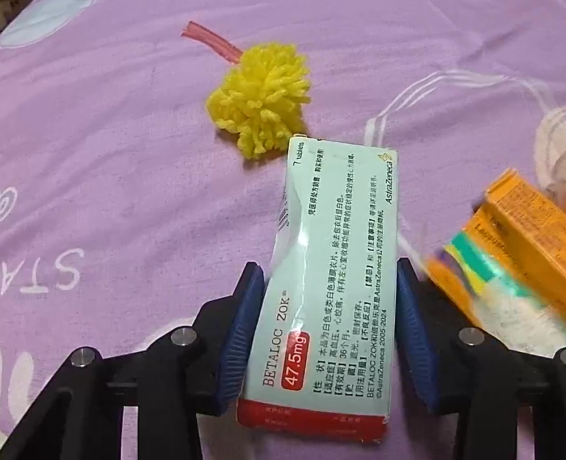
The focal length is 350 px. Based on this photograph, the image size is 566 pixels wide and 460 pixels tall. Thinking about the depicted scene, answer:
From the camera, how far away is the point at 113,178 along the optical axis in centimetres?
16.8

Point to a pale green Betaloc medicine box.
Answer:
[333, 272]

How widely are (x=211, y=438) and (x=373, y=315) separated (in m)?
0.073

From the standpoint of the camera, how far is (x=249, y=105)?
146 millimetres

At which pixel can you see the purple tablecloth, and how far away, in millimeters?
(100, 135), 185 millimeters

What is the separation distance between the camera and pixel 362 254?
114 millimetres

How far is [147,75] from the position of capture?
211 mm

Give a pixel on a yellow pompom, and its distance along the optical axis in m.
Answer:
[266,101], 0.144 m

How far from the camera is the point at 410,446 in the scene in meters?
0.100

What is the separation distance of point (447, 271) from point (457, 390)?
69 mm

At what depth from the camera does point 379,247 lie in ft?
0.377

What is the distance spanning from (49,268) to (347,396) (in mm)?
144

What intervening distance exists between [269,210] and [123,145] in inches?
3.78

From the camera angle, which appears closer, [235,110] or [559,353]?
[559,353]

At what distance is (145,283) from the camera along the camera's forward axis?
0.454 feet

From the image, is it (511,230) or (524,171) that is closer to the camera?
(511,230)

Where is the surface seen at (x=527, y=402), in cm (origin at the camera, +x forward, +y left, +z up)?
(6.2, -5.6, -4.4)

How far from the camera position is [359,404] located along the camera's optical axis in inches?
3.64

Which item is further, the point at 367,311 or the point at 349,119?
the point at 349,119

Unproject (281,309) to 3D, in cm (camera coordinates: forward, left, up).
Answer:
(10.7, 0.1, -2.5)
